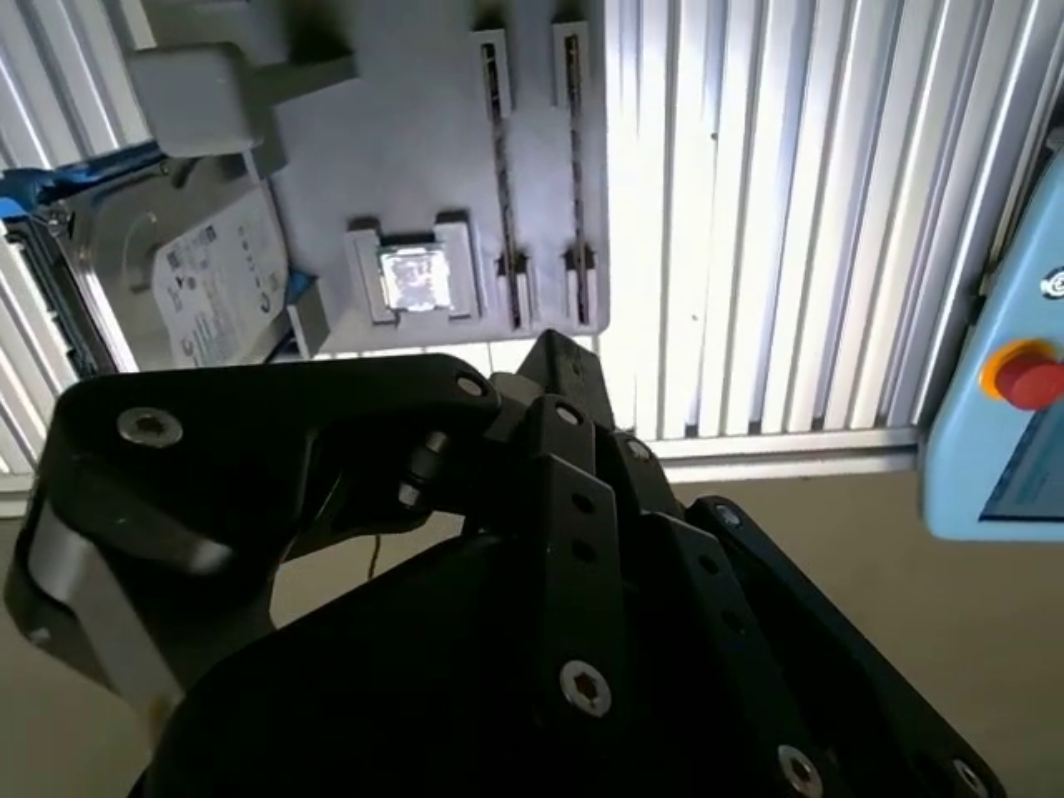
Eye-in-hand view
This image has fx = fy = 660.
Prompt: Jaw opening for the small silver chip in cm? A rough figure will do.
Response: 4

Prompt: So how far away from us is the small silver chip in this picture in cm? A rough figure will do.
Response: 35

